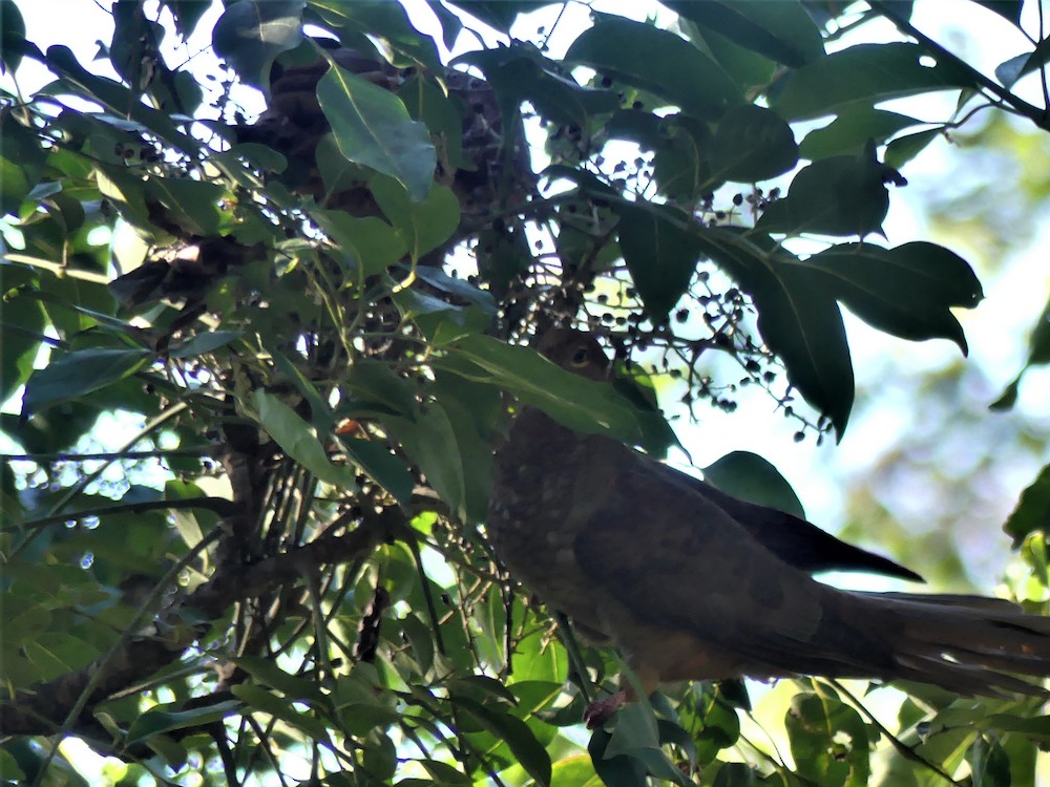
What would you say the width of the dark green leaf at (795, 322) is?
around 3.4 cm

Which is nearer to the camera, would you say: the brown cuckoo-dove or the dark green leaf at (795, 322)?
the dark green leaf

